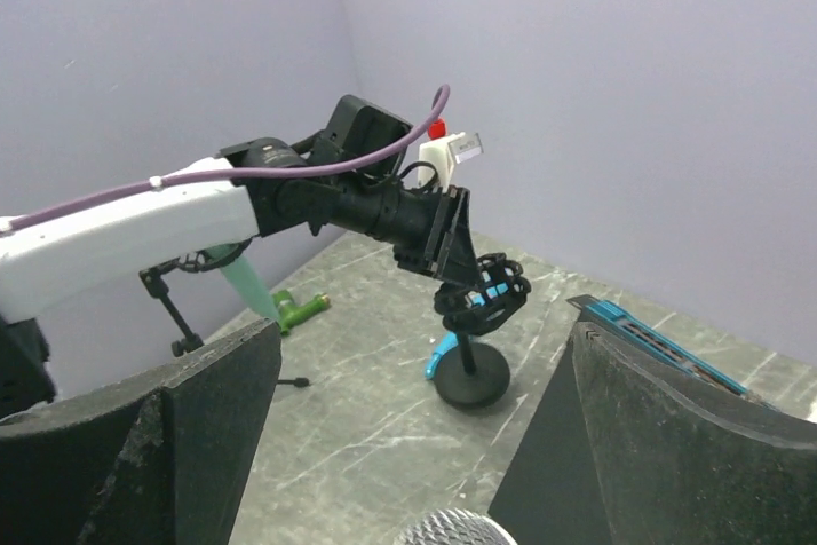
Horizontally, the microphone near (462, 521) is offset from the gripper to the right.
